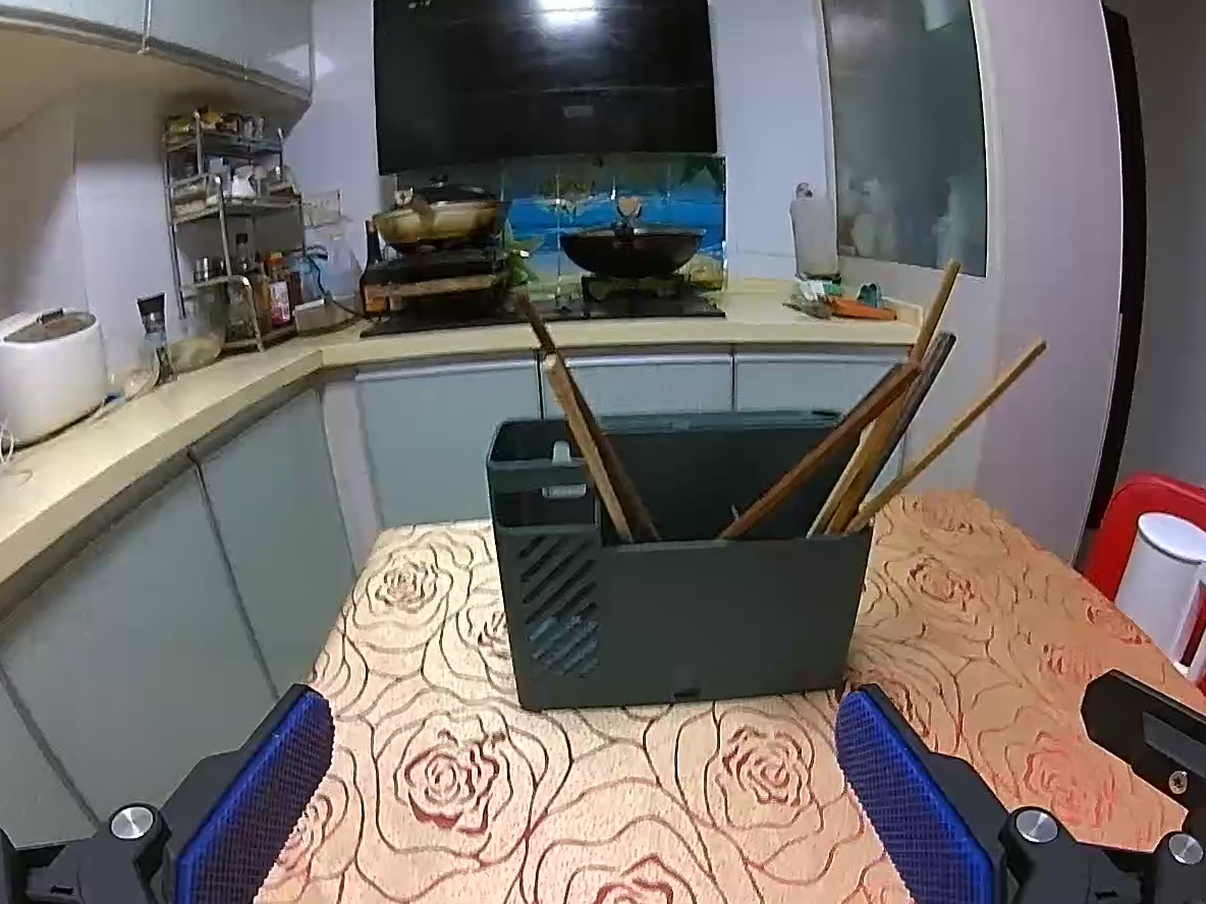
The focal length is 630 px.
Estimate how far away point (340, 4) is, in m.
1.219
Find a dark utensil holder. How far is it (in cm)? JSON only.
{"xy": [611, 623], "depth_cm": 34.5}
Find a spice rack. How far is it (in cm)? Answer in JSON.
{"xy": [210, 150], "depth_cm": 105.1}
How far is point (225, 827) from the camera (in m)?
0.069
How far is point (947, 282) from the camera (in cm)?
26.7
